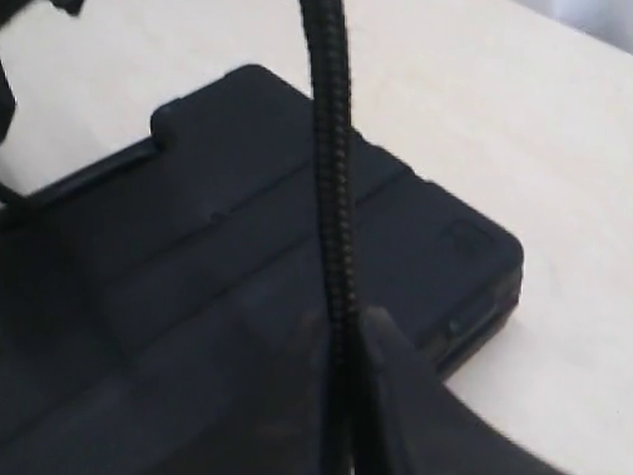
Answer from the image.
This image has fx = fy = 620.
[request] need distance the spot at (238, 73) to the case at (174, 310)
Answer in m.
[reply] 0.17 m
